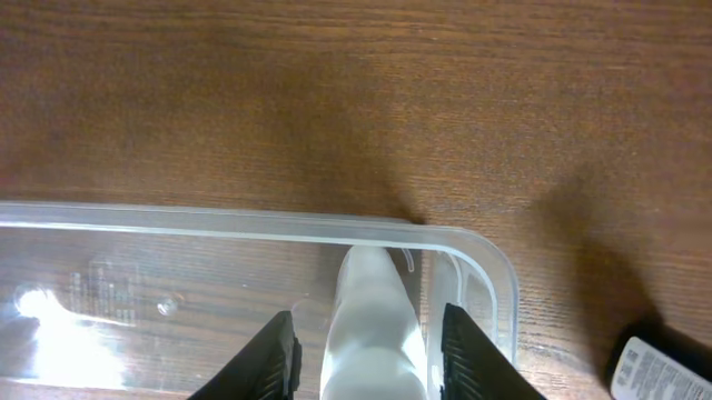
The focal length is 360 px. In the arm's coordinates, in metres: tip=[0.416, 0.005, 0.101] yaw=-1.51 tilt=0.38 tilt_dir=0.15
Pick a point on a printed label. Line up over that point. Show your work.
Printed label: pixel (651, 378)
Where the gripper would land: (360, 253)
Error right in the picture: about 0.140 m
Error up in the picture: about -0.055 m
Picture right, in the arm's axes = (cos(yaw), sin(yaw)) = (cos(-1.51), sin(-1.51)) = (0.061, -0.998)
Picture up, in the arm's axes = (-sin(yaw), cos(yaw)) = (0.998, 0.061)
Move = error right * picture right + error up * picture up = 0.140 * (0.061, -0.998) + (-0.055) * (0.998, 0.061) = (-0.046, -0.143) m
Target = tip + move = (0.416, 0.005) + (-0.046, -0.143) = (0.370, -0.138) m
Length of the move = sqrt((-0.046)^2 + (-0.143)^2) = 0.150 m
Lined up to begin with (within 0.02 m)? 0.150 >= 0.02, so no
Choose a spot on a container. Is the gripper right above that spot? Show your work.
Container: pixel (145, 288)
Where the gripper would land: (360, 253)
Error right in the picture: about -0.129 m
Error up in the picture: about -0.025 m
Picture right, in the arm's axes = (cos(yaw), sin(yaw)) = (cos(-1.51), sin(-1.51)) = (0.061, -0.998)
Picture up, in the arm's axes = (-sin(yaw), cos(yaw)) = (0.998, 0.061)
Move = error right * picture right + error up * picture up = -0.129 * (0.061, -0.998) + (-0.025) * (0.998, 0.061) = (-0.033, 0.127) m
Target = tip + move = (0.416, 0.005) + (-0.033, 0.127) = (0.383, 0.132) m
Length of the move = sqrt((-0.033)^2 + 0.127^2) = 0.131 m
Lined up (within 0.02 m)? 0.131 >= 0.02, so no
